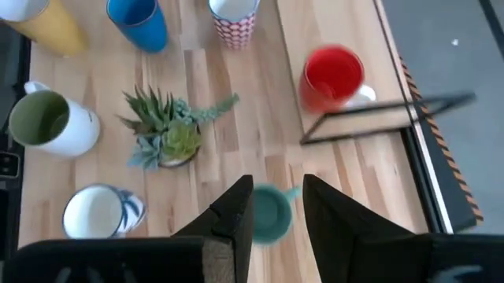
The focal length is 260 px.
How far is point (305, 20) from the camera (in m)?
0.508
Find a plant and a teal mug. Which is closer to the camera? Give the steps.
Plant: at (181, 140), depth ≈ 41.0 cm
Teal mug: at (272, 207), depth ≈ 45.3 cm
Depths: 41.0 < 45.3
Closer: plant
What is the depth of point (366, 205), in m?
0.467
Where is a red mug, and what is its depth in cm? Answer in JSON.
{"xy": [333, 90], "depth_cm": 43.0}
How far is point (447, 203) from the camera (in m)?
0.495
